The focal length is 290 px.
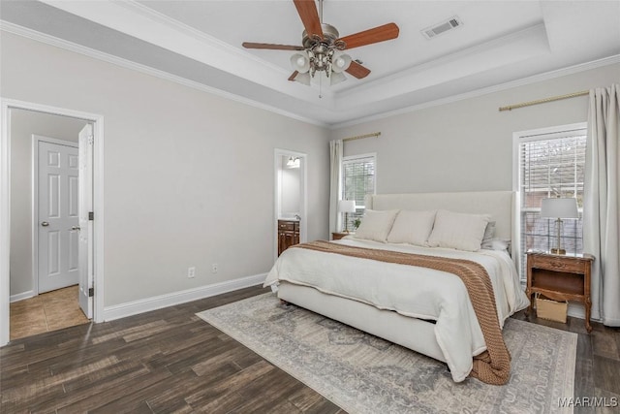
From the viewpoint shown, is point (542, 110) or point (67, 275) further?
point (67, 275)

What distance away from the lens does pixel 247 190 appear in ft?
14.2

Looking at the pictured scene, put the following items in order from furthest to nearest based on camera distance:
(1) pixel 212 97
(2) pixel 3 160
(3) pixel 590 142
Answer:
(1) pixel 212 97 > (3) pixel 590 142 > (2) pixel 3 160

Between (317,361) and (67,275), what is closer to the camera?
(317,361)

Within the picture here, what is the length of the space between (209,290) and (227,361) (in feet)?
5.61

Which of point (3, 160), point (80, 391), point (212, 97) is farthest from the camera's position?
point (212, 97)

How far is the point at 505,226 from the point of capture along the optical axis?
3.53m

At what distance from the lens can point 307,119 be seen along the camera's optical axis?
17.1 feet

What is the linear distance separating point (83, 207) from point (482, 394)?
3968 millimetres

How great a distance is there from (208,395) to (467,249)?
272 centimetres

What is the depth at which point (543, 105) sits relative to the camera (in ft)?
11.1

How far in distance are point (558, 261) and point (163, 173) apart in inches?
171

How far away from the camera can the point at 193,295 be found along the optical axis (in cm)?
369

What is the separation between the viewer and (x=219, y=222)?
157 inches

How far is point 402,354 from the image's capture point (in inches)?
92.4

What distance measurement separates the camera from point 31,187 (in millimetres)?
3867

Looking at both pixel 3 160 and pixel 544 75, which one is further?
pixel 544 75

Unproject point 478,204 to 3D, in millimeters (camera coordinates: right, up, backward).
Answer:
(2132, 37, -3721)

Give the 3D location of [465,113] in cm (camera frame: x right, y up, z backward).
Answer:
(211, 126, -399)

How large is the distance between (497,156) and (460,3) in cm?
192

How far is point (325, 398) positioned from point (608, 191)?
10.9 ft

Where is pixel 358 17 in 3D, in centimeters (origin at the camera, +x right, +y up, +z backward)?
(47, 180, -279)

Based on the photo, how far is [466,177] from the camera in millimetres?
3986
